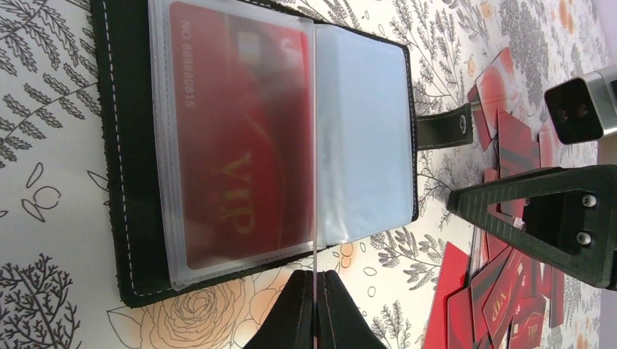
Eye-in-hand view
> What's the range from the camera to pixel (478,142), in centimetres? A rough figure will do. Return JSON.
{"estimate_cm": 25}
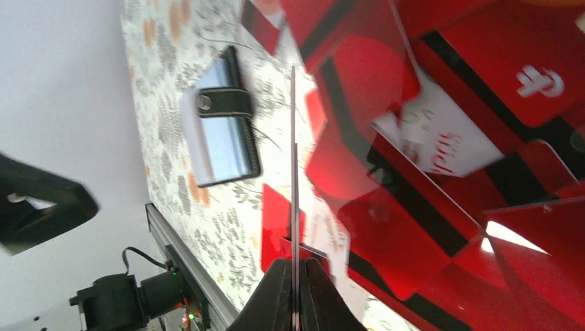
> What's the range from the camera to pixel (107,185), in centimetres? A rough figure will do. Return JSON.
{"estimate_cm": 67}
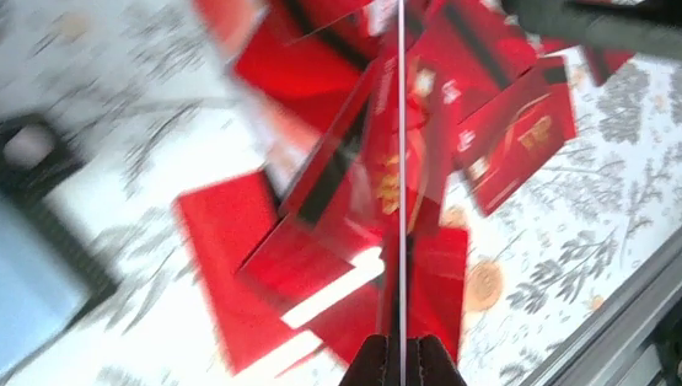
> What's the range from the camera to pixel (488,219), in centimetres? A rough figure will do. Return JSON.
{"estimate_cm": 29}
